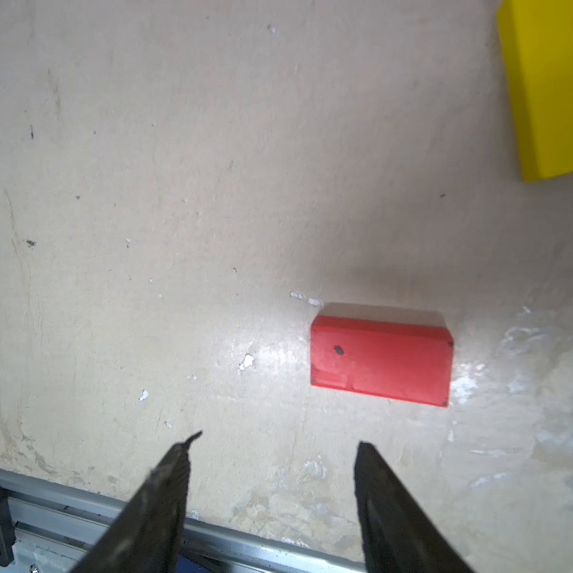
Suppose a robot drags the yellow block at (569,42) a little to the left. Relative to the image, is that away from the centre or toward the centre?
A. toward the centre
B. away from the centre

A. toward the centre

Which way should a virtual pan shift the view, right or left, so that the red block at (378,359) drifts toward the centre?
A. left
B. right

B. right

If the arm must stay on the far side of the red block at (378,359) from the yellow block at (569,42), which side of the red block at (378,359) should it be on, left or right?
A. right
B. left

B. left

